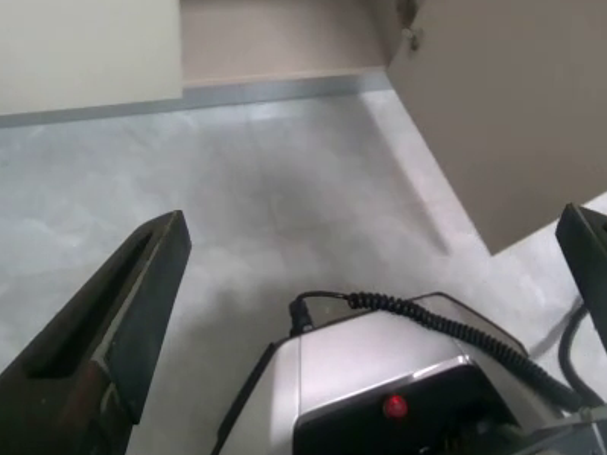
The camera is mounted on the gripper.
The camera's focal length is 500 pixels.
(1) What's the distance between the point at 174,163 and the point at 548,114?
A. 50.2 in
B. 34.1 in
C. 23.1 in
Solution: C.
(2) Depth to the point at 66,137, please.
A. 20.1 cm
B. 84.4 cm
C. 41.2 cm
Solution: B.
